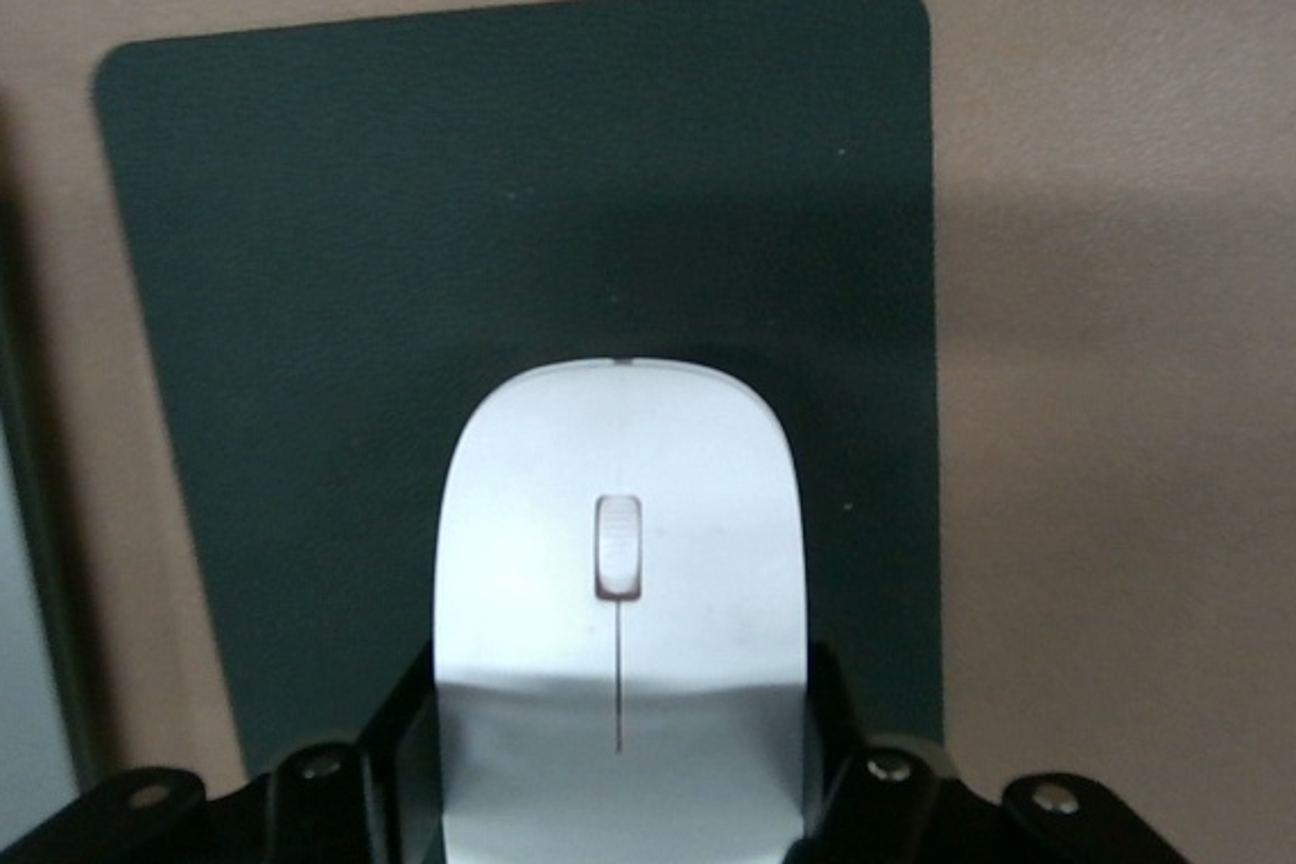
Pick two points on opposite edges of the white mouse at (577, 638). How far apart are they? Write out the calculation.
Physical size ≈ 5.9 cm
Edge pixels: (435, 638), (806, 638)
Size in pixels = 806 − 435 = 371 px
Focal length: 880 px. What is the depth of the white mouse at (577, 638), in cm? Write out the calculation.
Distance from the camera = focal length × physical size / size in pixels = 880 × 5.9 / 371 = 14.0 cm
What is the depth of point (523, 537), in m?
0.138
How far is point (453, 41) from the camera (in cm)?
16.7
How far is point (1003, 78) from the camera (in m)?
0.171
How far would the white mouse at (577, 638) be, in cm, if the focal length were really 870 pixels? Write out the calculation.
Distance from the camera = focal length × physical size / size in pixels = 870 × 5.9 / 371 = 13.8 cm
